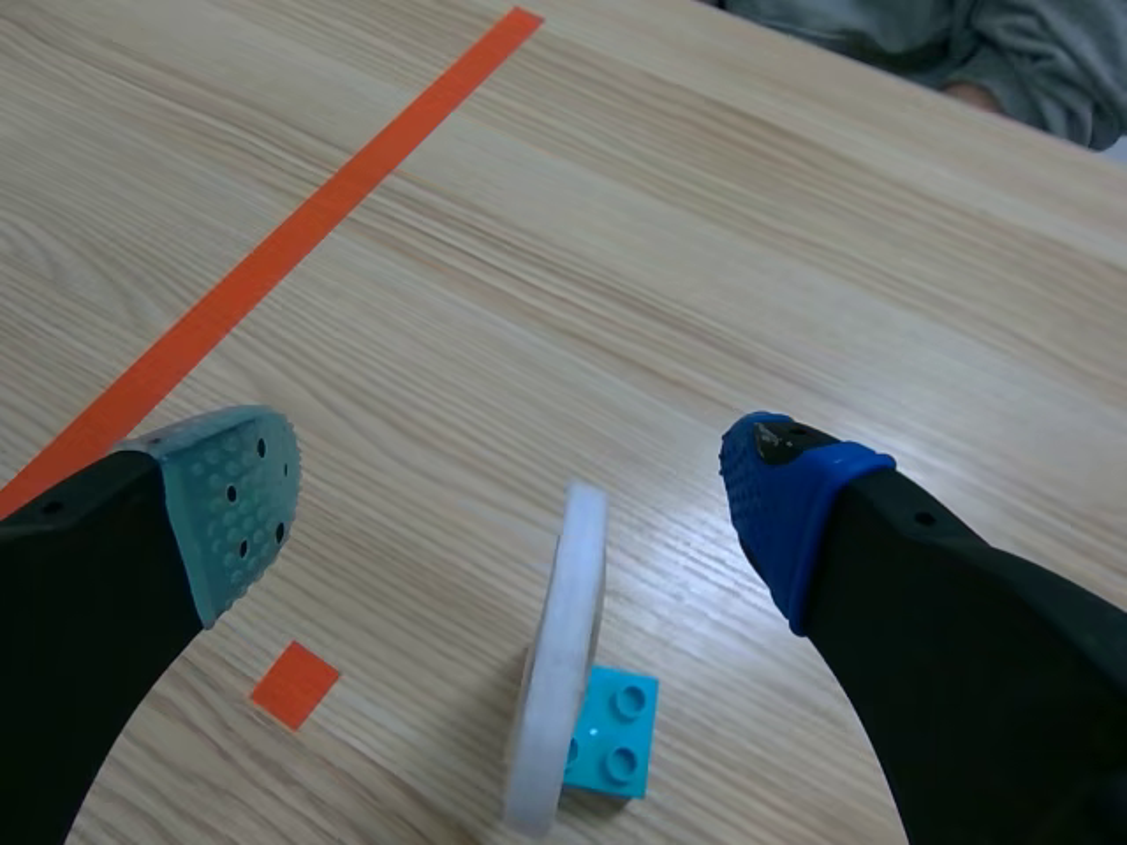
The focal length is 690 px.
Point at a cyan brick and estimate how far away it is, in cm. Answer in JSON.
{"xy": [611, 738], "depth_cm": 19.0}
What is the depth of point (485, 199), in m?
0.31
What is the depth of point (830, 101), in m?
0.36
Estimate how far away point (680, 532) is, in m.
0.24
